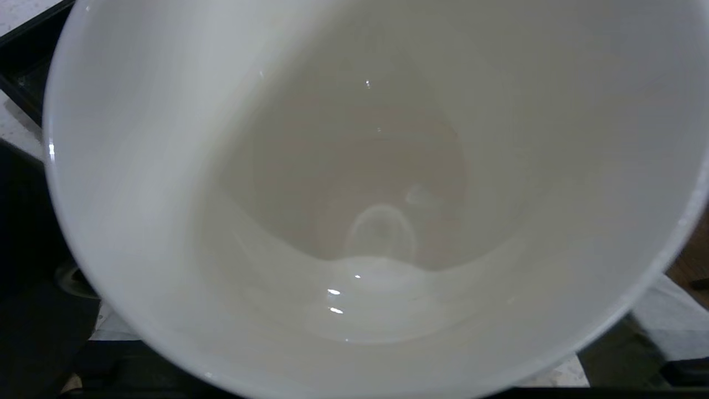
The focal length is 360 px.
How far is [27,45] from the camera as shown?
0.570ft

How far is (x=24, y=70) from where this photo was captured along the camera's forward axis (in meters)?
0.18

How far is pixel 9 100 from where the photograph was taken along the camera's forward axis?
0.568 feet
